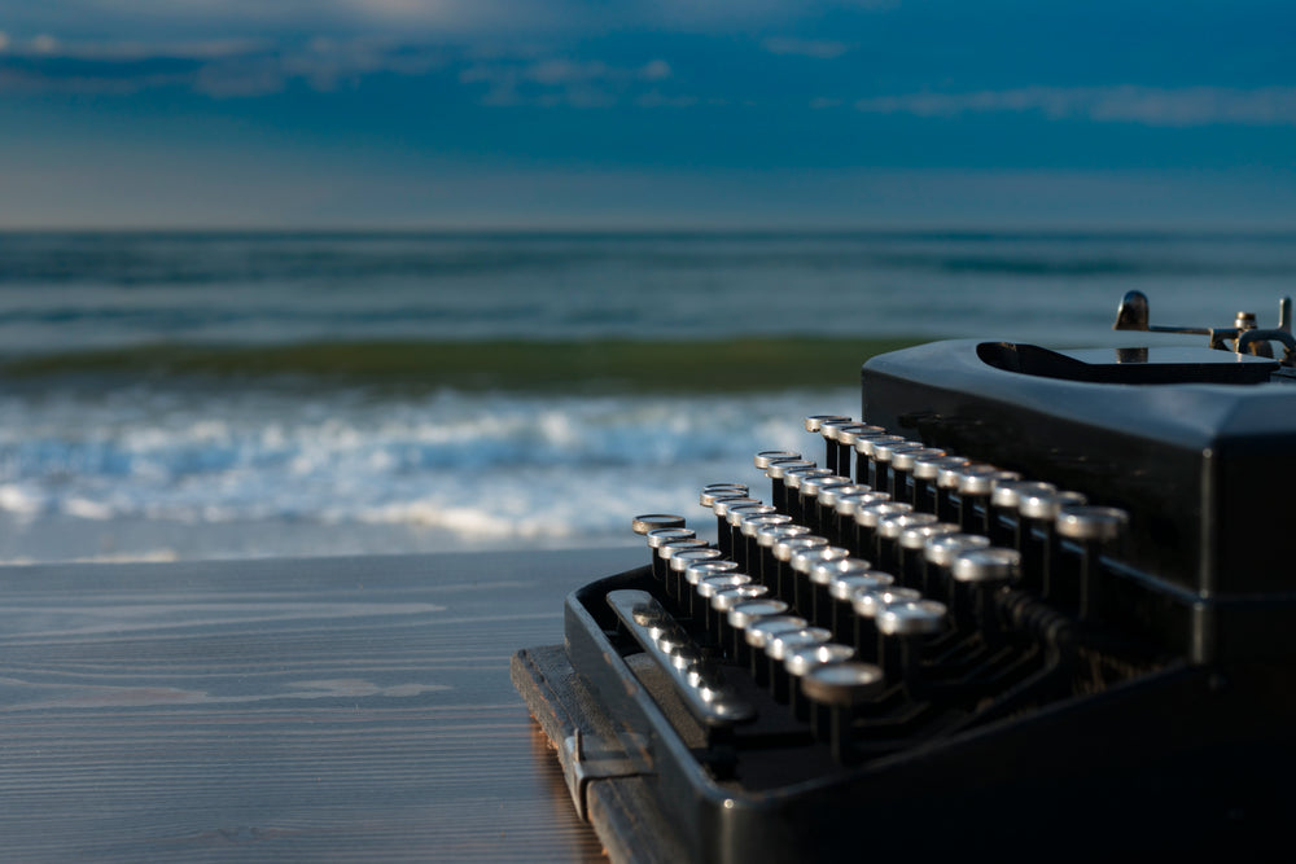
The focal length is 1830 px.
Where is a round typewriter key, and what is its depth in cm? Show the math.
Location: (1091, 548)
Opposite edges: (1089, 619), (1093, 507)
Apparent size = √((1093 − 1089)² + (619 − 507)²) = 112 px
Physical size ≈ 2.8 cm
Depth = focal length × physical size ÷ apparent size = 1830 × 2.8 ÷ 112 = 45.8 cm
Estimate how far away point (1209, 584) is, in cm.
43.4
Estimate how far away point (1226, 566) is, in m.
0.432
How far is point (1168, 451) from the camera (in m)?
0.448
